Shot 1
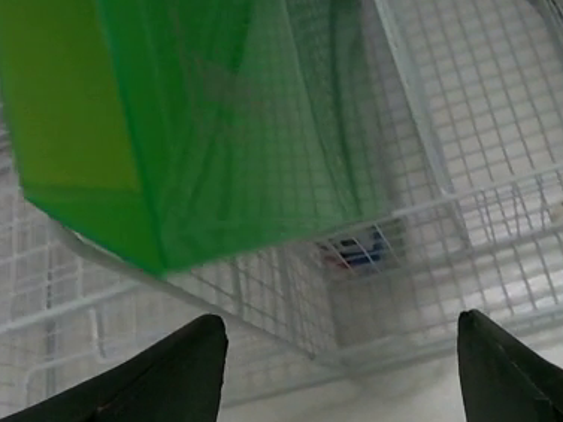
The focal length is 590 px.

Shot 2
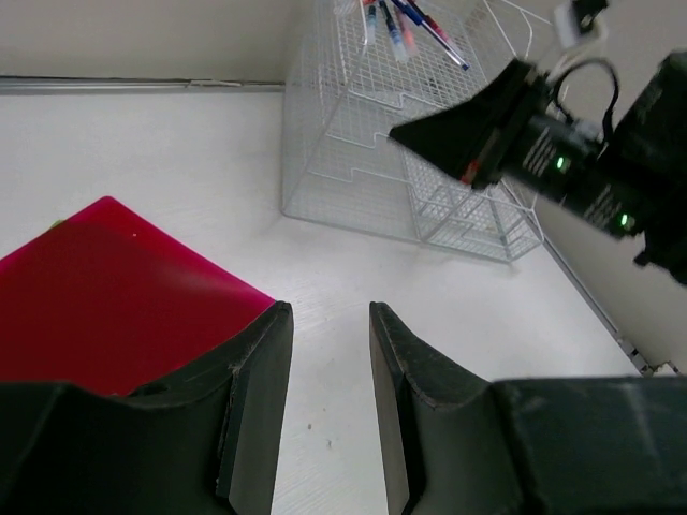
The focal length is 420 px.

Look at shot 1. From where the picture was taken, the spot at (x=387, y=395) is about 33.0 cm away.
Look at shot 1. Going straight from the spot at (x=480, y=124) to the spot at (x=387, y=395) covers 18.0 cm.
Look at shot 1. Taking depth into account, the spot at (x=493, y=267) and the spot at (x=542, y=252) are 2.9 cm apart.
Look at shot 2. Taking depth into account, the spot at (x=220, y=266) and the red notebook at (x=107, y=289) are 11.9 cm apart.
